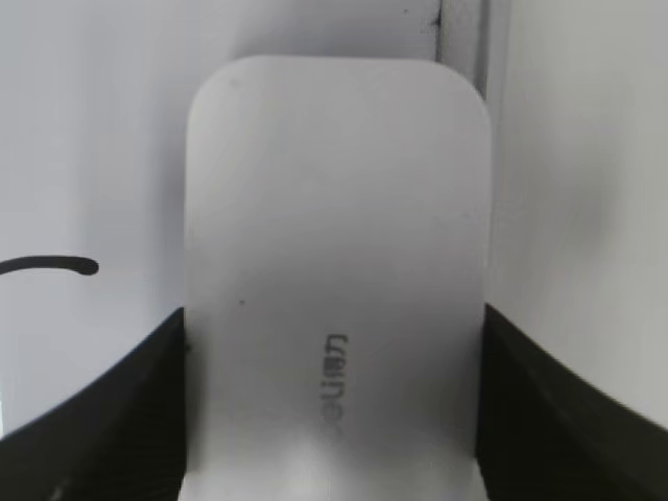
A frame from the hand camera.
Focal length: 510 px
measured depth of the point at (542,342)	16 centimetres.
the point at (617,58) depth (from camera)	15 centimetres.
measured depth of the point at (241,400)	10 centimetres.
farther target (the point at (49,205), the point at (282,374))	The point at (49,205).
the point at (593,183) z-depth	16 centimetres.
the point at (71,115) range from camera	15 centimetres.
